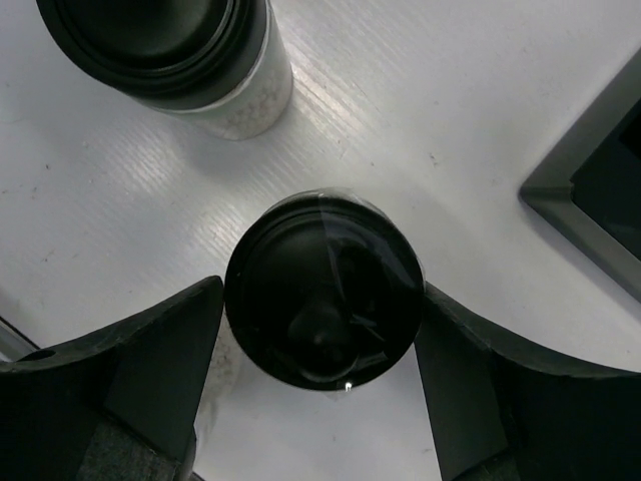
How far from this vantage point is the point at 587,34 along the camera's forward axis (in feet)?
0.682

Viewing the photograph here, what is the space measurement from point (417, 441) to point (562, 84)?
0.733ft

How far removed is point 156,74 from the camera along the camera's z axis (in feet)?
0.351

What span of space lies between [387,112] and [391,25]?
4.5 centimetres

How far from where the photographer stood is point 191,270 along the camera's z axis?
0.227m

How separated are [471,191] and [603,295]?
0.101m

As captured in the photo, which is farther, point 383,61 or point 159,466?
point 383,61

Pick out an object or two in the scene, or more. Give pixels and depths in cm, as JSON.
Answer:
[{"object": "jar", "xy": [323, 289], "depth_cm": 11.6}]

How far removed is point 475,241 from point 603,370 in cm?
16.3

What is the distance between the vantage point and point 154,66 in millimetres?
106

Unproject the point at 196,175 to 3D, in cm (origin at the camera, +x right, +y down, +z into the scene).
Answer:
(-7.4, -3.5, 22.0)

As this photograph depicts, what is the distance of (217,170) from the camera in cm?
21.9

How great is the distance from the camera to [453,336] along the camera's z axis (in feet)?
0.315

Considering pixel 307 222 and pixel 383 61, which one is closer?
pixel 307 222

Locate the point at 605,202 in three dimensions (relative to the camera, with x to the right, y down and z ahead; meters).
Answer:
(0.156, -0.020, 0.220)

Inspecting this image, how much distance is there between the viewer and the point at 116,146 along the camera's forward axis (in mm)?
217

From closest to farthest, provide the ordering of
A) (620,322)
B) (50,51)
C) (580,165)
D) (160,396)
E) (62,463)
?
(62,463)
(160,396)
(580,165)
(50,51)
(620,322)

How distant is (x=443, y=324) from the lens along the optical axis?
105 mm
